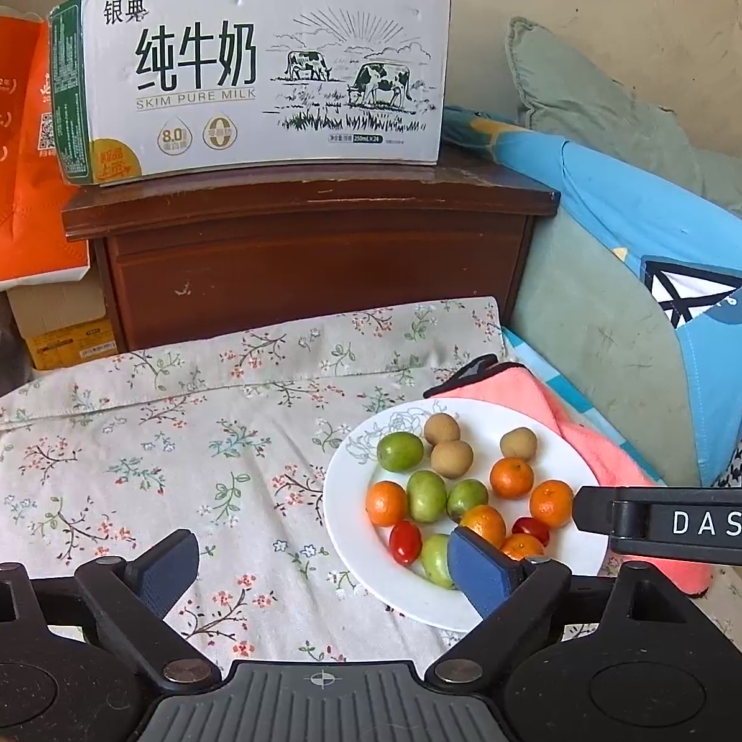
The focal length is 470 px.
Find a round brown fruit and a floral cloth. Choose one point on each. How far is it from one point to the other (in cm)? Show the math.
Round brown fruit: at (453, 455), depth ~ 31.6 cm
Floral cloth: at (215, 439), depth ~ 36.0 cm
Gap across the image ~ 17.7 cm
Depth gap = 36.0 - 31.6 = 4.4 cm
Distance = sqrt(gap across the image**2 + depth gap**2) = sqrt(17.7**2 + 4.4**2) = 18.2 cm
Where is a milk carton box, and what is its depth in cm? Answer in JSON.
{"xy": [160, 82], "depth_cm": 30.1}
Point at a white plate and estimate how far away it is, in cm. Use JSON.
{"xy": [353, 470], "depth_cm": 32.6}
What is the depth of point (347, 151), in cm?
39.1
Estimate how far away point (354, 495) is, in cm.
31.1
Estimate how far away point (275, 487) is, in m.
0.326
